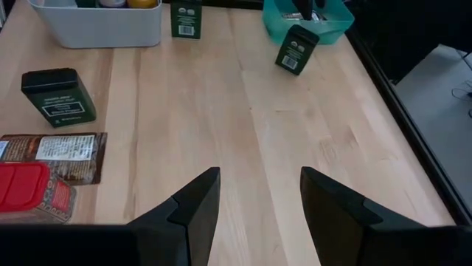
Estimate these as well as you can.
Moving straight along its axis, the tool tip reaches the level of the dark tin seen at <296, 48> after 0.379m.
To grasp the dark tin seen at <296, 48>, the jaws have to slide right.
